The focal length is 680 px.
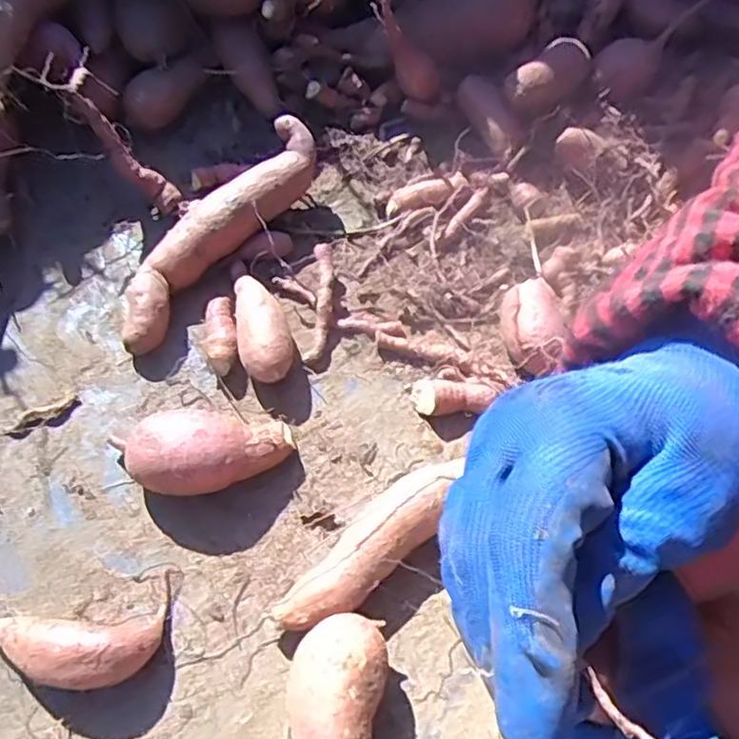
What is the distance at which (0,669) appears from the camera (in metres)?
0.35

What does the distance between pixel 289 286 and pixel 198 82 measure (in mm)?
197

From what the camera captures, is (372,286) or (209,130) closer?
(372,286)

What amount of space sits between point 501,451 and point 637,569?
0.05 meters

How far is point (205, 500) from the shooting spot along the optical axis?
40.6cm

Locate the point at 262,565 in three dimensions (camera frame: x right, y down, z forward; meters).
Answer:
(-0.062, 0.113, 0.390)

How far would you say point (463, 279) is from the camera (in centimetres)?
48.3

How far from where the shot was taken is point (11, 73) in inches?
17.18

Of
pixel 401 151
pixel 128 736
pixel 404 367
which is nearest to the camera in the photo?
pixel 128 736

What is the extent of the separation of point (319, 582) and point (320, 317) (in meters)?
0.18

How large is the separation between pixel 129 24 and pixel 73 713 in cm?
48.0

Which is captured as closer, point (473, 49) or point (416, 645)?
point (416, 645)

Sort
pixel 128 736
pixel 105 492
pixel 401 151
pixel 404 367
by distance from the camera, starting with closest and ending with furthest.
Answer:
pixel 128 736 → pixel 105 492 → pixel 404 367 → pixel 401 151

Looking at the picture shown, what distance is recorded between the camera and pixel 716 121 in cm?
56.4

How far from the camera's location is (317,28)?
1.740ft

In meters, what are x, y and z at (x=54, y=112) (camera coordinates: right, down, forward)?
(-0.219, -0.178, 0.457)

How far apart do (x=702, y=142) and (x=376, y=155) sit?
10.38 inches

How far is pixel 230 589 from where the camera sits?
382 mm

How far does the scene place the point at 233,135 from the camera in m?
0.55

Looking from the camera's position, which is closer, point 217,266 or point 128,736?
point 128,736

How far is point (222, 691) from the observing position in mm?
357

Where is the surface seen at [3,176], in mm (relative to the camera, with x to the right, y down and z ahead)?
(-267, -141, 478)

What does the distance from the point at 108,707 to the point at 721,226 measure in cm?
36.4
